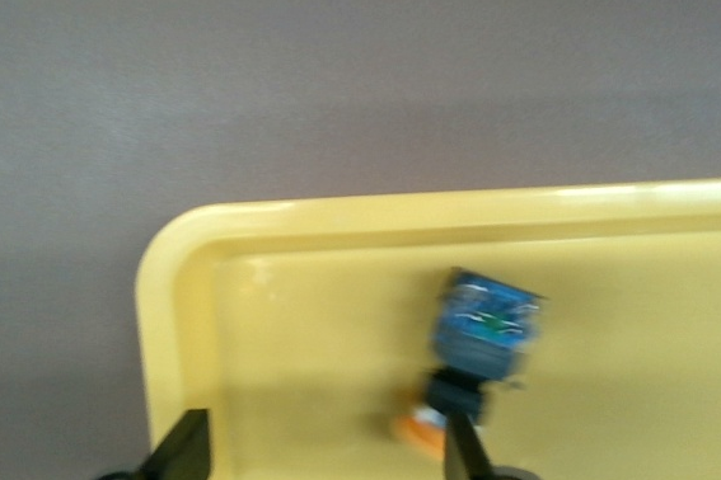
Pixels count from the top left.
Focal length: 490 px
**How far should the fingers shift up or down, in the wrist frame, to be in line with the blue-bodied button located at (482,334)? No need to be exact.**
0.02 meters up

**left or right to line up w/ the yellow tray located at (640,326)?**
Right

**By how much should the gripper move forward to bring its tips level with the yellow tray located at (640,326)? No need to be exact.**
0.07 meters

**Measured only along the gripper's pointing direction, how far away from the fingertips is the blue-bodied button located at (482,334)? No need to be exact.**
0.04 meters

